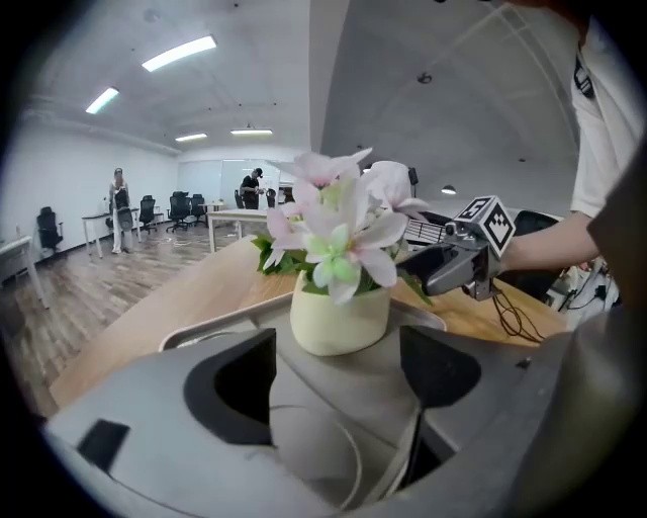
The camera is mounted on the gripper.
cream pot in frame	true
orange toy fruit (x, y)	no orange toy fruit in this image
